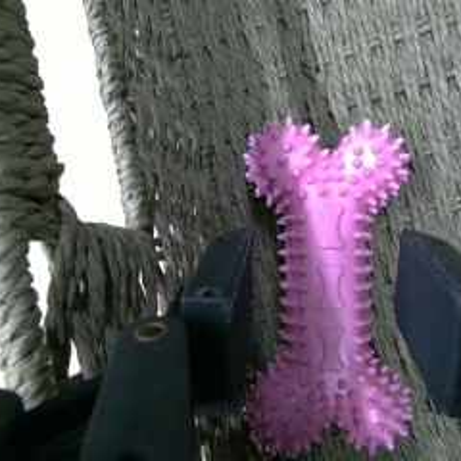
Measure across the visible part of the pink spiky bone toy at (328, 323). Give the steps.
Physical size ≈ 8.5 cm
Opposite edges: (327, 150), (329, 425)
Size in pixels = sqrt((329 - 327)^2 + (425 - 150)^2) = 275 px
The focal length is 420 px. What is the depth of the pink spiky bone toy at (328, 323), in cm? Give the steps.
Distance = focal length * physical size / size in pixels = 420 * 8.5 / 275 = 13.0 cm
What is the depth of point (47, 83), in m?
0.205
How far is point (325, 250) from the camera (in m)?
0.128
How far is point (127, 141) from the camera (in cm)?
11.4
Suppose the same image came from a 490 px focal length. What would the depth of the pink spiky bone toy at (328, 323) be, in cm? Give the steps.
Distance = focal length * physical size / size in pixels = 490 * 8.5 / 275 = 15.1 cm
